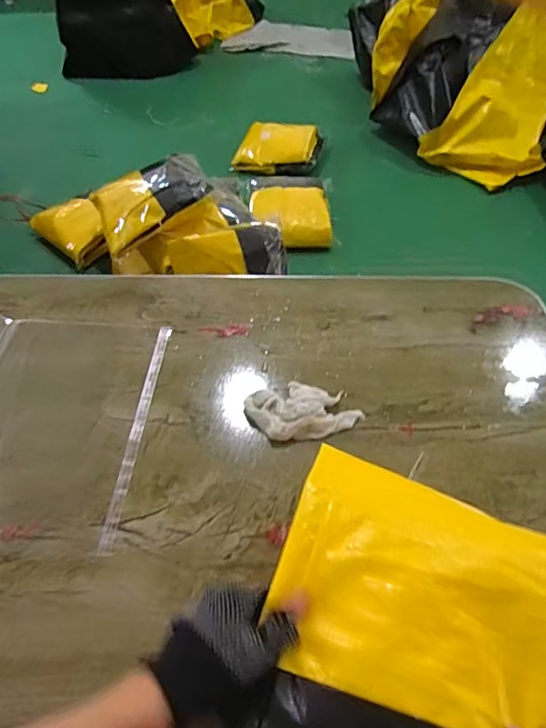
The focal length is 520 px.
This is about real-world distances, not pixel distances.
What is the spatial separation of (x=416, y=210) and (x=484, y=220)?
8.59 inches

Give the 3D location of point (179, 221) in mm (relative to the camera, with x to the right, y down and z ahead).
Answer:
(-225, -344, 1258)

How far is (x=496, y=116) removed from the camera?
5.823ft

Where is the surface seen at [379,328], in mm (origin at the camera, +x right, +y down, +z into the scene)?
(138, -46, 678)

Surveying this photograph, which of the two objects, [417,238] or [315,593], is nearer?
[315,593]

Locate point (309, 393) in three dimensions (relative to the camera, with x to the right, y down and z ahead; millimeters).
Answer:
(42, 33, 592)

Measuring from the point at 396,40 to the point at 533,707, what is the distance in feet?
7.049

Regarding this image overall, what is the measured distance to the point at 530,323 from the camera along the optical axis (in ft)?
2.257

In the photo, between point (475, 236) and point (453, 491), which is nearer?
point (453, 491)

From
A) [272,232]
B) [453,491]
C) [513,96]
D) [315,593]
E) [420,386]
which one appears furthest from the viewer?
[513,96]

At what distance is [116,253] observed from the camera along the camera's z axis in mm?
1262

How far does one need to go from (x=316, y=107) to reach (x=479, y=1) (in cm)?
67.2

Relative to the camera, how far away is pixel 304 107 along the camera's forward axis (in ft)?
6.934

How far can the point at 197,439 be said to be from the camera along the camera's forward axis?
22.40 inches

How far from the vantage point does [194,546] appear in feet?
1.611

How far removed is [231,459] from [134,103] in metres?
2.017

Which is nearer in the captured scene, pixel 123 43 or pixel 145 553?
pixel 145 553

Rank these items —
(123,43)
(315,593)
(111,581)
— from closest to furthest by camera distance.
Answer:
(315,593) → (111,581) → (123,43)

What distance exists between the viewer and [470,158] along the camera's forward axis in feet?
5.896

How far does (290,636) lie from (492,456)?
0.303m

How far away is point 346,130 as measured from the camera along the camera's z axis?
1.967m

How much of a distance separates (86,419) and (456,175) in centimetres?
164.0

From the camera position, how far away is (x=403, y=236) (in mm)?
1589
